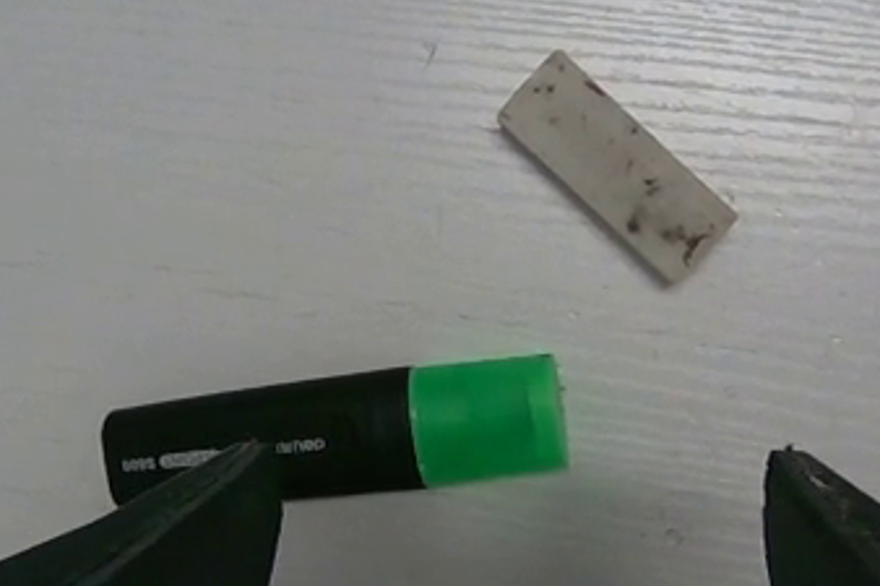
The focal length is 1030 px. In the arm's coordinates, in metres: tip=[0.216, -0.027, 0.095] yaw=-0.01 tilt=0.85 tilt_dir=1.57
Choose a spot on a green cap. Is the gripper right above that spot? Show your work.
Green cap: pixel (488, 423)
Where the gripper would land: (535, 420)
Error right in the picture: about -0.010 m
Error up in the picture: about 0.000 m
Picture right, in the arm's axes = (cos(yaw), sin(yaw)) = (cos(-0.01), sin(-0.01)) = (1.000, -0.010)
Picture up, in the arm's axes = (-sin(yaw), cos(yaw)) = (0.010, 1.000)
Move = error right * picture right + error up * picture up = -0.010 * (1.000, -0.010) + 0.000 * (0.010, 1.000) = (-0.010, 0.000) m
Target = tip + move = (0.216, -0.027) + (-0.010, 0.000) = (0.206, -0.027) m
Length of the move = sqrt((-0.010)^2 + 0.000^2) = 0.010 m
Lined up (within 0.02 m)? 0.010 < 0.02, so yes
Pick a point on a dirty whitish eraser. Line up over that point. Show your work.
Dirty whitish eraser: pixel (563, 118)
Where the gripper would land: (535, 420)
Error right in the picture: about 0.006 m
Error up in the picture: about 0.065 m
Picture right, in the arm's axes = (cos(yaw), sin(yaw)) = (cos(-0.01), sin(-0.01)) = (1.000, -0.010)
Picture up, in the arm's axes = (-sin(yaw), cos(yaw)) = (0.010, 1.000)
Move = error right * picture right + error up * picture up = 0.006 * (1.000, -0.010) + 0.065 * (0.010, 1.000) = (0.007, 0.065) m
Target = tip + move = (0.216, -0.027) + (0.007, 0.065) = (0.223, 0.038) m
Length of the move = sqrt(0.007^2 + 0.065^2) = 0.065 m
Lined up before moving (within 0.02 m)? 0.065 >= 0.02, so no
